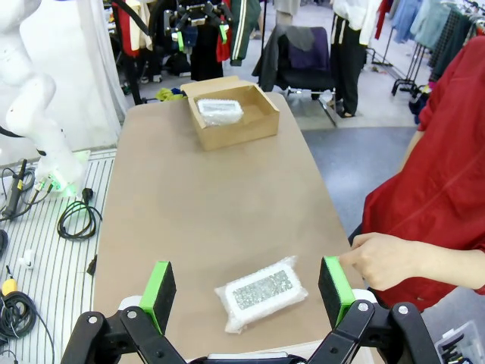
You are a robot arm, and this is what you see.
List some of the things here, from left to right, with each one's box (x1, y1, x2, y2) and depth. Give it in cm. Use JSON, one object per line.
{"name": "black soldering iron", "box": [2, 159, 27, 218], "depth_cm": 79.3}
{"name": "yellow cloth", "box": [155, 88, 186, 102], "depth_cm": 217.4}
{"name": "open cardboard box", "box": [182, 76, 280, 150], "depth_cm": 79.5}
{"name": "bubble-wrapped white package", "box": [197, 99, 243, 126], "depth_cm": 83.4}
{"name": "bubble-wrapped white package", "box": [215, 256, 308, 334], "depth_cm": 48.0}
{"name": "dark green jacket", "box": [230, 0, 261, 66], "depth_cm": 148.7}
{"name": "black chair", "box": [275, 35, 336, 127], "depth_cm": 212.8}
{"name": "clothes rack", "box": [392, 43, 426, 96], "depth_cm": 287.4}

